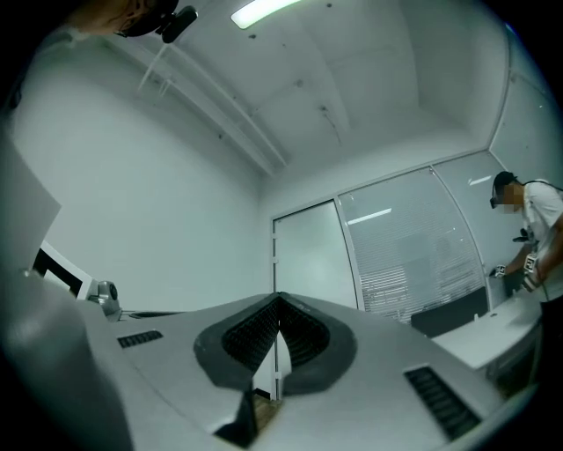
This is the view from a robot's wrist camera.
Of the two, point (x=343, y=158) and point (x=369, y=218), which one is farther back? Answer in a sentence. Answer: It would be point (x=343, y=158).
What's the range from the camera to point (x=212, y=249), in meters? Round it. Tell me briefly. Answer: 1.2 m or so.
Checking: how far is point (x=201, y=163) from my camera right now, in meters? Round it. Answer in a sentence. Answer: Point (x=201, y=163) sits about 1.4 m away.
how far is it point (x=343, y=158) to point (x=343, y=222)
(in meters) Round it. Answer in a sentence. Answer: The distance is about 1.0 m.
How far from the camera would you say point (x=203, y=138) is, in meters? Round it. Answer in a sentence. Answer: Point (x=203, y=138) sits about 1.5 m away.
I'm wondering how far point (x=369, y=218) is from point (x=203, y=138). (in meters) Round it. Answer in a sentence. Answer: My estimate is 2.3 m.
Give the depth of point (x=343, y=222) relative to the camera. (in meters) Round it. Tell me briefly. Answer: About 1.3 m.
distance from camera to point (x=217, y=218), in meters? Round it. Tell me briefly. Answer: Close to 1.4 m.
